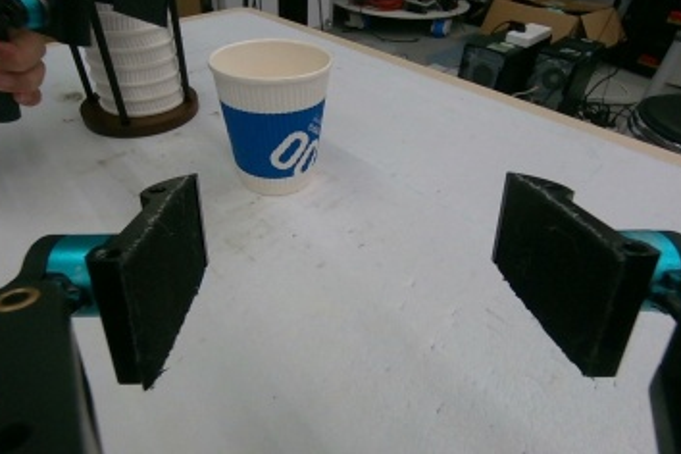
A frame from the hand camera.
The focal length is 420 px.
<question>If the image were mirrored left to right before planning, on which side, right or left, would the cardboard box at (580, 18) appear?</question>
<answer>left</answer>
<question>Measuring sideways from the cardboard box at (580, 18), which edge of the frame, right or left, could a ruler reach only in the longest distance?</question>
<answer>left</answer>
